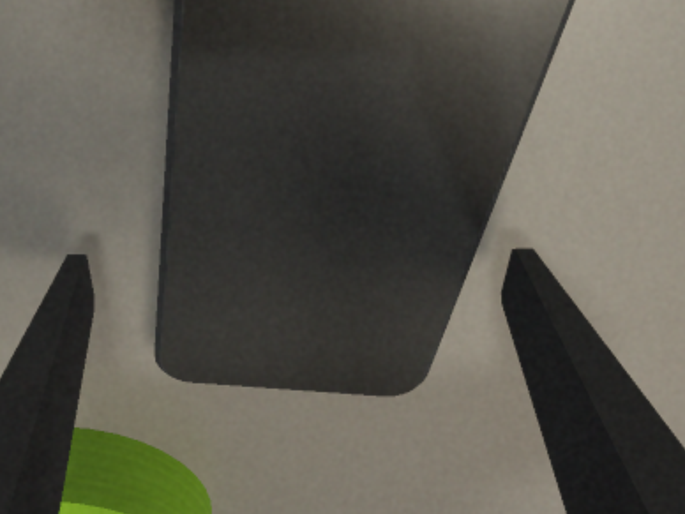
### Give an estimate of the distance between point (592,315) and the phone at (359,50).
10.6 centimeters

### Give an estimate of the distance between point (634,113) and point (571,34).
2.6 centimeters

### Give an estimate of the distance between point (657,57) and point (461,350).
9.1 centimeters

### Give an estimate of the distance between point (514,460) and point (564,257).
8.5 centimeters

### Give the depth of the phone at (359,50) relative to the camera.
14.6 centimeters

